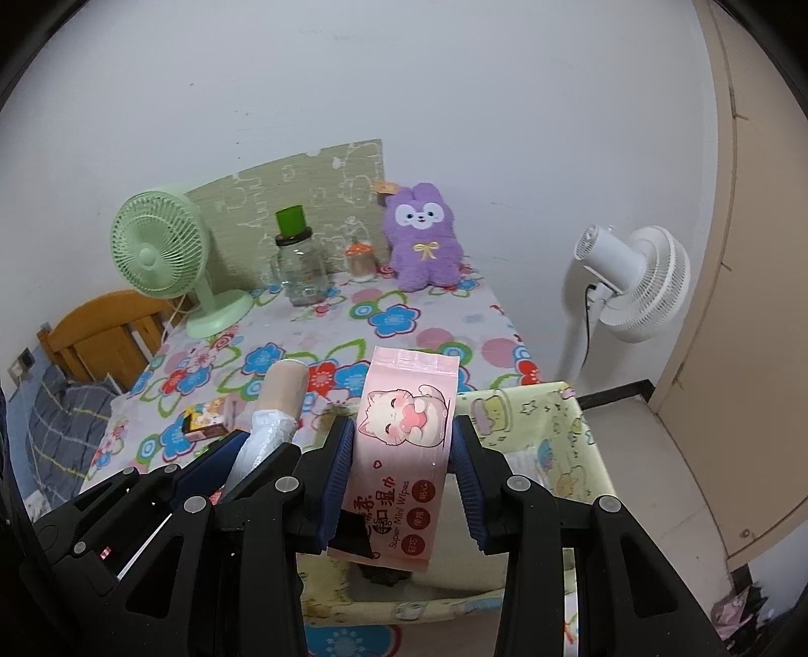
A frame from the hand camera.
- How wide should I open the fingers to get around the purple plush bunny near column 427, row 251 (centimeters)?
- 12.1 cm
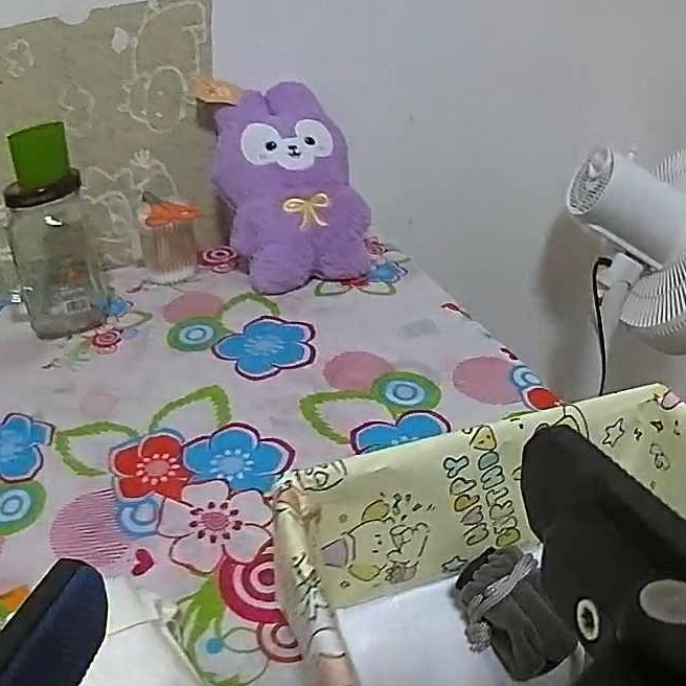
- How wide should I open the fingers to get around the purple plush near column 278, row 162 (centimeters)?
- 12.1 cm
